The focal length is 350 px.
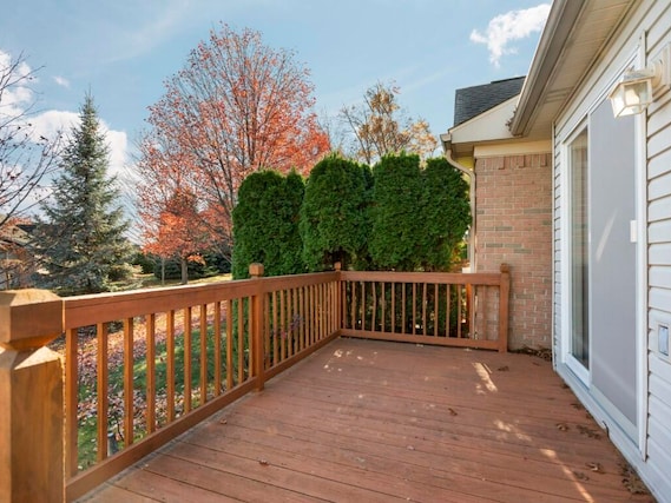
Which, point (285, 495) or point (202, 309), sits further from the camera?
point (202, 309)

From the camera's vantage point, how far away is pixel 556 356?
3520 millimetres

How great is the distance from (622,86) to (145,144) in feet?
31.9

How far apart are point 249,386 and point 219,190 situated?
6292mm

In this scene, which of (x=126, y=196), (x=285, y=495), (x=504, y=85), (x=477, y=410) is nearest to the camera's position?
(x=285, y=495)

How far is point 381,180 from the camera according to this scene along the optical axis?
4.67 m

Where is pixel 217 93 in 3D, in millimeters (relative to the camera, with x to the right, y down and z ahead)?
(-2685, -3600, 7939)

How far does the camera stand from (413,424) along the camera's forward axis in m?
2.42

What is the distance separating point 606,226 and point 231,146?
7.45 metres

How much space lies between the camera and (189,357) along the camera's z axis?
7.46ft

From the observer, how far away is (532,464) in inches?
77.2

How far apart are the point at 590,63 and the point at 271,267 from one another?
14.2ft

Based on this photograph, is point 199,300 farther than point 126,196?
No

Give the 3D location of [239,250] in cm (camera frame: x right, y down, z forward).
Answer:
(-151, -2, 550)

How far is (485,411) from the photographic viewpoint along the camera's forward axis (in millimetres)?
2610

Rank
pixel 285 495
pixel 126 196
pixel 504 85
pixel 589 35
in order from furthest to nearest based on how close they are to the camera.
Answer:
pixel 126 196, pixel 504 85, pixel 589 35, pixel 285 495

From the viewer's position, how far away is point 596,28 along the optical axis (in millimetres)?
2129

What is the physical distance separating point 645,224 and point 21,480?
2.60m

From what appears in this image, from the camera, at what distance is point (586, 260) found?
2.82m

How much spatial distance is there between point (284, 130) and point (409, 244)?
4954 mm

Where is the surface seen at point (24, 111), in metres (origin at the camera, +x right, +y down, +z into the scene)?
(-4.16, -1.88, 4.69)

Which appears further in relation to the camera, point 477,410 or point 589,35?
point 477,410

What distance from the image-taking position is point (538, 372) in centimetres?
345
